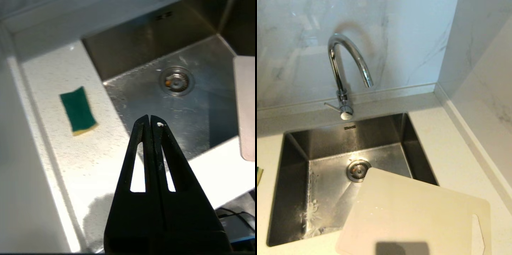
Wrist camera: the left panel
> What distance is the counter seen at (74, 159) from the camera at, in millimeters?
Roughly 461 mm from the viewpoint.
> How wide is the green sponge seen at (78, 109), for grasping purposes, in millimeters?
Around 50 mm across.
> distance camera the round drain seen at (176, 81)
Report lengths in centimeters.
79.4 cm, roughly.
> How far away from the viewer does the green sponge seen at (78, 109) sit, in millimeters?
About 478 mm from the camera.
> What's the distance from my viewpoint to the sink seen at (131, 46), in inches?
The camera is 27.6 in from the sink seen at (131, 46).
